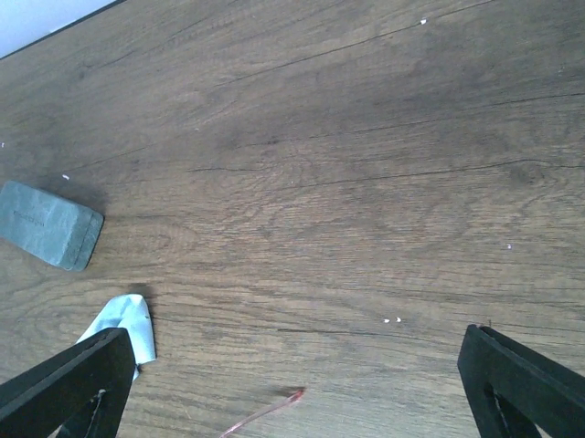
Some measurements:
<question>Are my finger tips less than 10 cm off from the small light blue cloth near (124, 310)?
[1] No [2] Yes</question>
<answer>[1]</answer>
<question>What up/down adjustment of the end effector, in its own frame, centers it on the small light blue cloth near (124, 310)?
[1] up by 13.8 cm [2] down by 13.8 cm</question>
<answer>[2]</answer>
